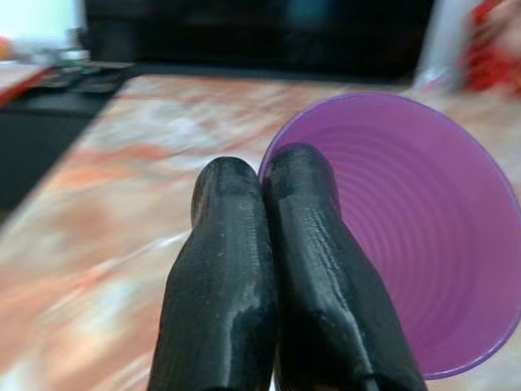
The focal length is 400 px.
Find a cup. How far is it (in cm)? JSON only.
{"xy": [426, 234], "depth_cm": 13.2}
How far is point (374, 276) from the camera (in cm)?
6.3
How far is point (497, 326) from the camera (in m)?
0.103
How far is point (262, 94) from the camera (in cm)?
78.7
